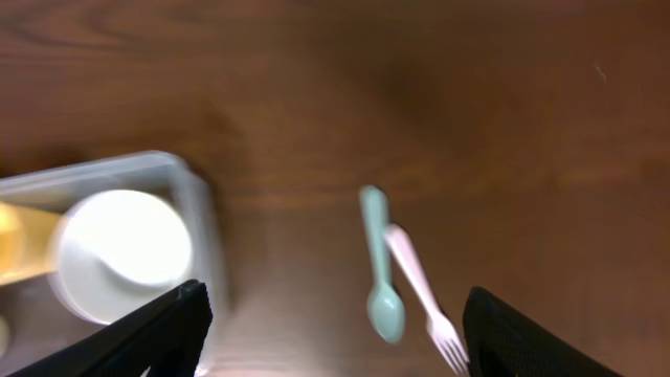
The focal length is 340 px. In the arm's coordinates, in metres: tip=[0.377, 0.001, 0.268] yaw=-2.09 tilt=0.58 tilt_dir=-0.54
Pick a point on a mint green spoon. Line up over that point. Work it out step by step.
Mint green spoon: pixel (384, 307)
Where the gripper would land: (329, 258)
Gap right in the image ≈ 0.059 m
Gap up in the image ≈ -0.050 m
Image right, in the arm's axes = (cos(yaw), sin(yaw)) = (cos(-2.09), sin(-2.09)) = (-0.496, -0.868)
Image up, in the arm's axes = (-sin(yaw), cos(yaw)) = (0.868, -0.496)
Move = gap right × image right + gap up × image up = 0.059 × (-0.496, -0.868) + (-0.050) × (0.868, -0.496) = (-0.073, -0.026) m
Goal = tip + move = (0.377, 0.001) + (-0.073, -0.026) = (0.304, -0.025) m
Length of the move = √((-0.073)² + (-0.026)²) = 0.077 m
Already lined up (within 0.02 m)? 0.077 ≥ 0.02, so no
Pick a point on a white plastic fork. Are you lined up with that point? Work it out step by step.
White plastic fork: pixel (443, 333)
Where the gripper would land: (329, 258)
Gap right in the image ≈ 0.124 m
Gap up in the image ≈ -0.079 m
Image right, in the arm's axes = (cos(yaw), sin(yaw)) = (cos(-2.09), sin(-2.09)) = (-0.496, -0.868)
Image up, in the arm's axes = (-sin(yaw), cos(yaw)) = (0.868, -0.496)
Move = gap right × image right + gap up × image up = 0.124 × (-0.496, -0.868) + (-0.079) × (0.868, -0.496) = (-0.130, -0.068) m
Goal = tip + move = (0.377, 0.001) + (-0.130, -0.068) = (0.247, -0.067) m
Length of the move = √((-0.130)² + (-0.068)²) = 0.147 m
Lined up (within 0.02 m)? 0.147 ≥ 0.02, so no
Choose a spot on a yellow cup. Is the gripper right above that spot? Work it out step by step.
Yellow cup: pixel (26, 223)
Where the gripper would land: (329, 258)
Gap right in the image ≈ -0.262 m
Gap up in the image ≈ 0.032 m
Image right, in the arm's axes = (cos(yaw), sin(yaw)) = (cos(-2.09), sin(-2.09)) = (-0.496, -0.868)
Image up, in the arm's axes = (-sin(yaw), cos(yaw)) = (0.868, -0.496)
Move = gap right × image right + gap up × image up = -0.262 × (-0.496, -0.868) + 0.032 × (0.868, -0.496) = (0.158, 0.212) m
Goal = tip + move = (0.377, 0.001) + (0.158, 0.212) = (0.535, 0.213) m
Length of the move = √(0.158² + 0.212²) = 0.264 m
Lined up (within 0.02 m)? 0.264 ≥ 0.02, so no
